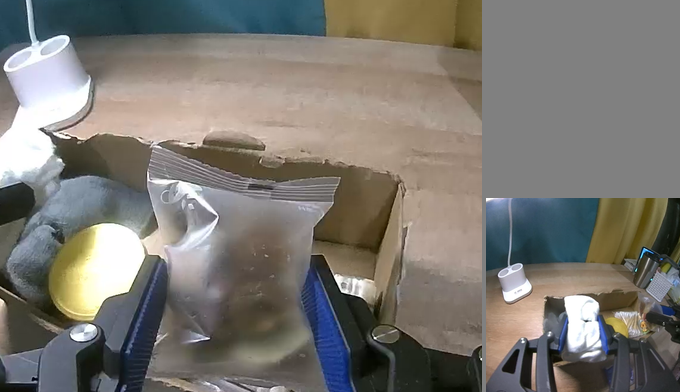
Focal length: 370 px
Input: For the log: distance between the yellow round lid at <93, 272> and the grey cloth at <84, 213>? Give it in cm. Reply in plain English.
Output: Just about 7.5 cm.
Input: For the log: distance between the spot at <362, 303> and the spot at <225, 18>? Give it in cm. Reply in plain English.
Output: Just about 44.2 cm.
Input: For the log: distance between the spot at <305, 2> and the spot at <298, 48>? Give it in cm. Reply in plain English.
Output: Just about 5.9 cm.
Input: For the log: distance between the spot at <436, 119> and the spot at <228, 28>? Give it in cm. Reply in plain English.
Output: Just about 29.7 cm.
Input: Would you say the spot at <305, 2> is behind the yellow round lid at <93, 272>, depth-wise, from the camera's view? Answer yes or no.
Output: Yes
